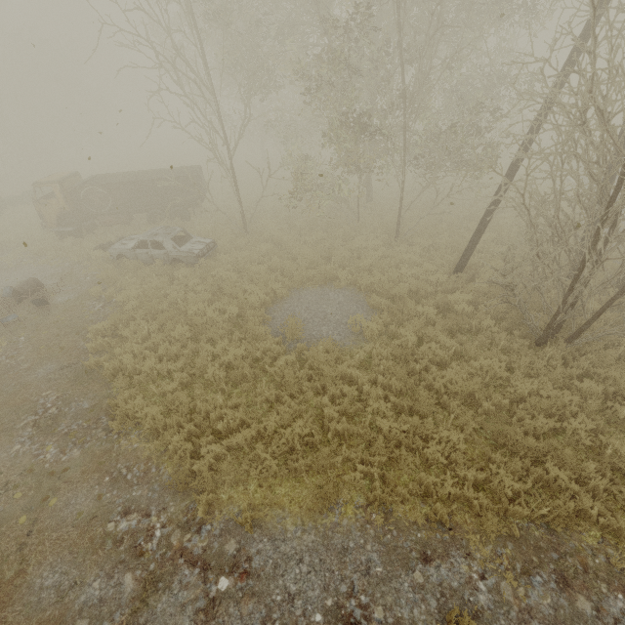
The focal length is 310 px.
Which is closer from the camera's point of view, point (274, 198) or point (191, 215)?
point (191, 215)

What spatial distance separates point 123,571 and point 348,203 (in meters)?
13.8

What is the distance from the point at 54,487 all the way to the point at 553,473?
350 inches

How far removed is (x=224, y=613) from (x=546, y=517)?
5.13 metres

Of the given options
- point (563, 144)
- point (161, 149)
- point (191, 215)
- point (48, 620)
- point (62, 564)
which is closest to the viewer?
point (48, 620)

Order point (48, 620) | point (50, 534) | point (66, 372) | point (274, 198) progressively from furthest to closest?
point (274, 198)
point (66, 372)
point (50, 534)
point (48, 620)

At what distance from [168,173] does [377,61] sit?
12.8 meters

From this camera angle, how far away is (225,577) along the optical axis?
4.64 metres

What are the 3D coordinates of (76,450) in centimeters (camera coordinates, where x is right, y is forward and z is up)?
(-489, 648, -287)

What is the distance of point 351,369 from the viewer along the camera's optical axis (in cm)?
745

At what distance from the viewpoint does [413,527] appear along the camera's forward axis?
5031mm

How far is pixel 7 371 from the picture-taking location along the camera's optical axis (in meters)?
8.55

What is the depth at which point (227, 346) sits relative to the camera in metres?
8.10

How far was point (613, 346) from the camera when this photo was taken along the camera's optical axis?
8.06 m

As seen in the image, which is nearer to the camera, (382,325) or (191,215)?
(382,325)

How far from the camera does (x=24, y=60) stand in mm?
29250

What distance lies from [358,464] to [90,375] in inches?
286

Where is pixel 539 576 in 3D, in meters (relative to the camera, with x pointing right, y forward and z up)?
(3.24, 4.46, -3.77)

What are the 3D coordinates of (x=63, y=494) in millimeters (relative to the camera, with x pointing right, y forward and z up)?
(-4582, 5762, -3358)

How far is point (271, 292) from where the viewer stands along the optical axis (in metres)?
10.6

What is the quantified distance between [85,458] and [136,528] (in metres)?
2.08

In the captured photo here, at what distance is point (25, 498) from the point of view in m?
5.74

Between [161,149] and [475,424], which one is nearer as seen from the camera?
[475,424]
